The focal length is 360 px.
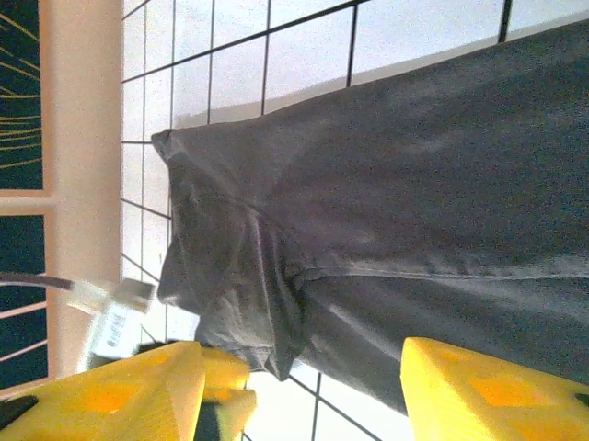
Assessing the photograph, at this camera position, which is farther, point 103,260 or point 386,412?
point 103,260

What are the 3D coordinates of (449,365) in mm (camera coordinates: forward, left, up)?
(74, -32, -29)

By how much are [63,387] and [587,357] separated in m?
0.20

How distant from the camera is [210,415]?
225 millimetres

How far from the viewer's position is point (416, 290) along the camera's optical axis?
22.5cm

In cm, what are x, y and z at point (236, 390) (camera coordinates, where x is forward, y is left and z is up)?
(25.7, 4.1, -11.9)

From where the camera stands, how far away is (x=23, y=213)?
23.46 inches

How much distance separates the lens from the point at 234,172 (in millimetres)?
343

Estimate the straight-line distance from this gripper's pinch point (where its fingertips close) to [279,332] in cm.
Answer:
19.8

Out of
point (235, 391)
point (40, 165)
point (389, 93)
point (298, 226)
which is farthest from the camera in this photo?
point (40, 165)

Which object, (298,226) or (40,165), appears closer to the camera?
(298,226)

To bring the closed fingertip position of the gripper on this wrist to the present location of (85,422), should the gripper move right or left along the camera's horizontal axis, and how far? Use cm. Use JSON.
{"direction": "left", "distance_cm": 3.5}

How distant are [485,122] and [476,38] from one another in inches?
1.80

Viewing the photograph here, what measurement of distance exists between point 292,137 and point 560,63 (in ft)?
0.57

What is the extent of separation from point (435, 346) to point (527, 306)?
5.11 inches

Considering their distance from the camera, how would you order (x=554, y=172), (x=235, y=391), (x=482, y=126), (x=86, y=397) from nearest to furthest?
1. (x=86, y=397)
2. (x=554, y=172)
3. (x=482, y=126)
4. (x=235, y=391)

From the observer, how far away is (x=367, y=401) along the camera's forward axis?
0.26 m

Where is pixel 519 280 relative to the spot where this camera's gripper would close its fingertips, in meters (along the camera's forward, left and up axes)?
(0.090, -0.112, 0.006)

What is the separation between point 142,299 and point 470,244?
0.20 metres

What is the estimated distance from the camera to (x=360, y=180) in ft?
0.83

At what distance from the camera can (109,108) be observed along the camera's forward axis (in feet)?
2.11

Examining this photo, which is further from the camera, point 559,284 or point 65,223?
point 65,223

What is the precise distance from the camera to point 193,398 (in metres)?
0.09

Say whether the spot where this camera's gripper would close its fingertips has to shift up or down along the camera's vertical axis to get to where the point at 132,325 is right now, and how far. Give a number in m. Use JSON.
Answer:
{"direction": "down", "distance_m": 0.029}

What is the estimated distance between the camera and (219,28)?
1.239 ft

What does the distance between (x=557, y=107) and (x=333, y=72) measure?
0.15 meters

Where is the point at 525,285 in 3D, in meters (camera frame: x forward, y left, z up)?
(0.180, -0.116, -0.031)
